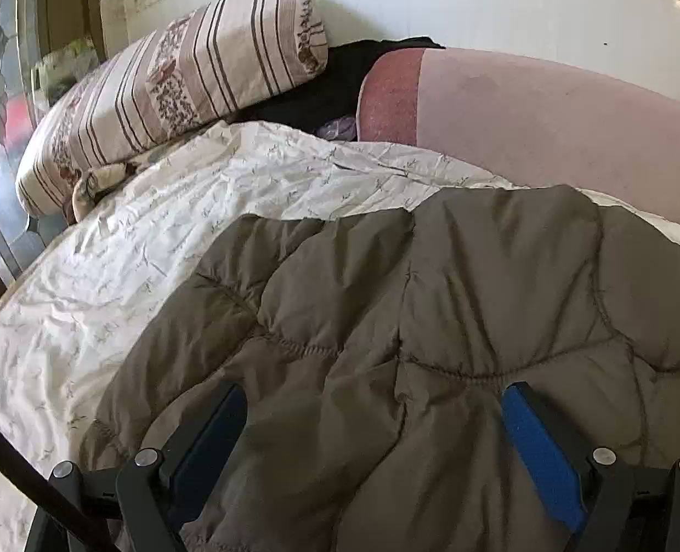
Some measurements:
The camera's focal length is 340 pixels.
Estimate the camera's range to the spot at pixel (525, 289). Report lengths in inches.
About 4.4 inches

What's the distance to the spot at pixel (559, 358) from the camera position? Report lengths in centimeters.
About 9.6 centimeters

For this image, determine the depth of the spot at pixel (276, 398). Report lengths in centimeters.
About 12.2 centimeters

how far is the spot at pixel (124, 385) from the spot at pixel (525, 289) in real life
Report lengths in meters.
About 0.176 meters

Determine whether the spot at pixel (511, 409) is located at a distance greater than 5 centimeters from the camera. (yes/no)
Yes

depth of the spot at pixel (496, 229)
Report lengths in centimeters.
About 12.8 centimeters

